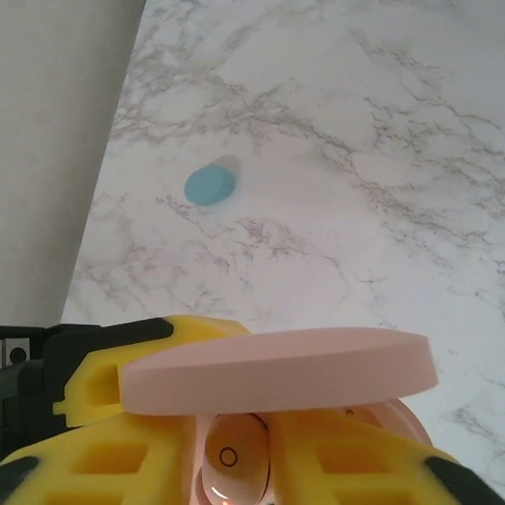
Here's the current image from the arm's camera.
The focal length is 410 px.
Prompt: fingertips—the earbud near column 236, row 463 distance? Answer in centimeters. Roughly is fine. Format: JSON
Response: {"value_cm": 1}

